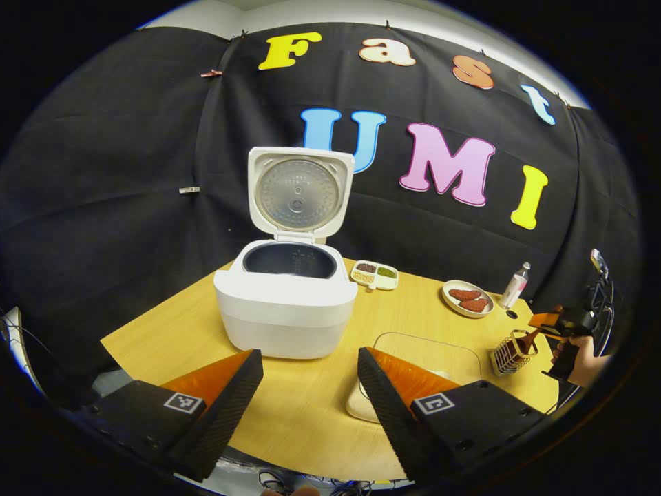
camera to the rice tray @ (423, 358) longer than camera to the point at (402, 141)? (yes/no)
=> No
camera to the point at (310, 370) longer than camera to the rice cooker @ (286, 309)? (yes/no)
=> Yes
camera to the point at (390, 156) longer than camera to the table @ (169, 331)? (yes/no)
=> Yes
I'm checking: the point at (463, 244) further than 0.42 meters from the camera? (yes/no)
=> Yes
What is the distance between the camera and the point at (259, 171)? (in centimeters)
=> Looks like 45 centimeters.
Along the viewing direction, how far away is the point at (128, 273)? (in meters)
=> Its depth is about 0.60 meters.
